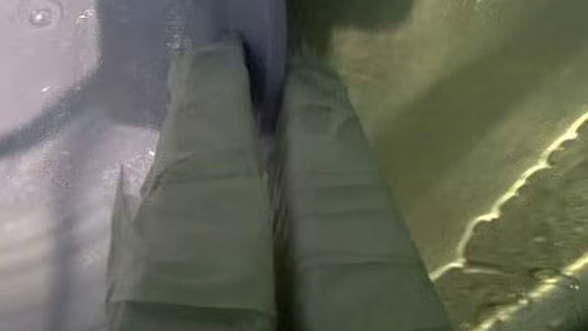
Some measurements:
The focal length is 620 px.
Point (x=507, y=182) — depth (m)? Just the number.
0.178
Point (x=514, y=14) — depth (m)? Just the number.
0.153
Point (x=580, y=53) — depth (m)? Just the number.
0.160
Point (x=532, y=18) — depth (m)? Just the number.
0.154
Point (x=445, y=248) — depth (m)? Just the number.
0.188
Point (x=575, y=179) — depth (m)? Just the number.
0.179
